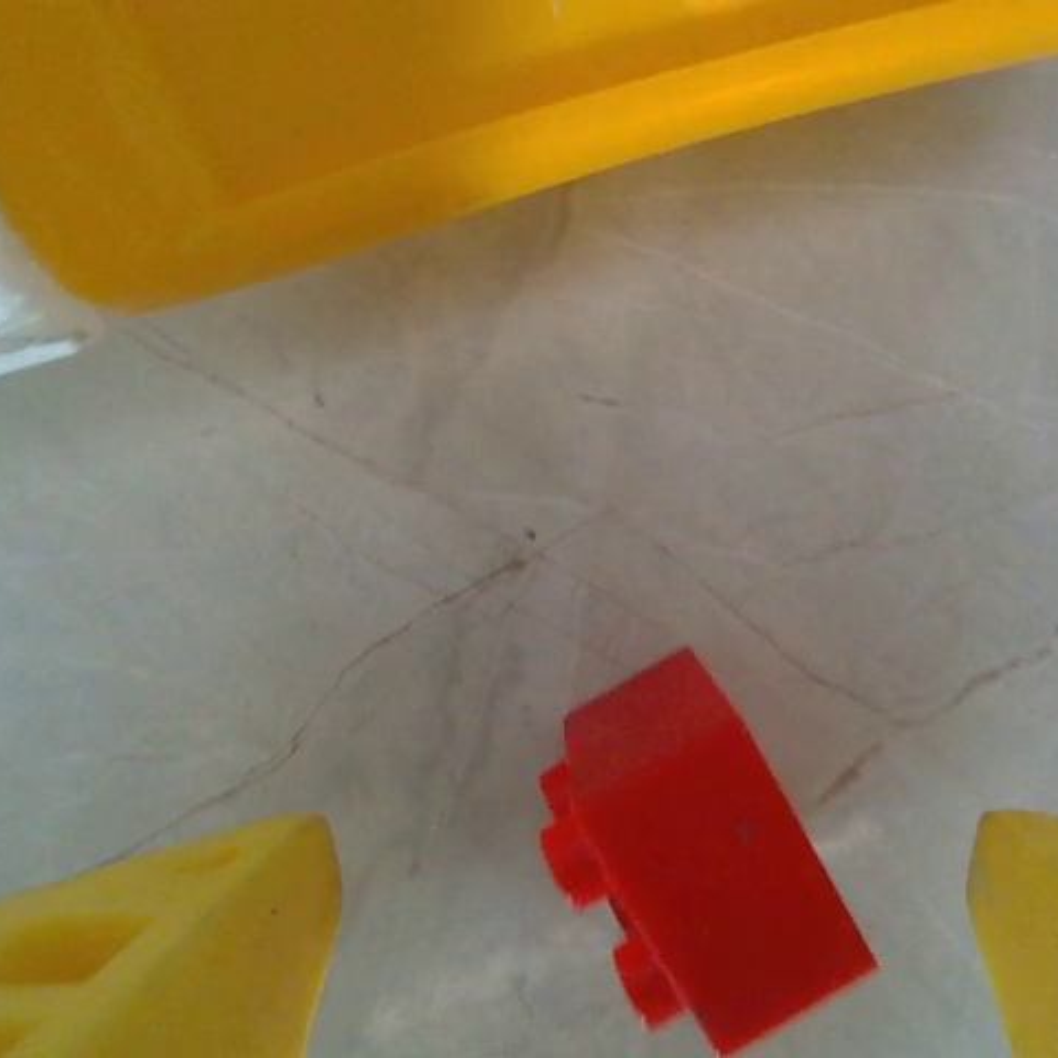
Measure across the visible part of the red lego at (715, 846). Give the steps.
Real span ≈ 2.0 cm
Endpoints: (612, 905), (790, 804)
Apparent span = sqrt((790 - 612)^2 + (905 - 804)^2) = 205 px
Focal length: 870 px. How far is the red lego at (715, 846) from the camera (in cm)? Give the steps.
Distance from the camera = focal length * real span / apparent span = 870 * 2.0 / 205 = 8.5 cm
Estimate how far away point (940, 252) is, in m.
0.113
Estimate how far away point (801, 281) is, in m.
0.112
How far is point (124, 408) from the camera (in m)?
0.103
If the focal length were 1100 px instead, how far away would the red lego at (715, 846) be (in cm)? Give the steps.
Distance from the camera = focal length * real span / apparent span = 1100 * 2.0 / 205 = 10.7 cm
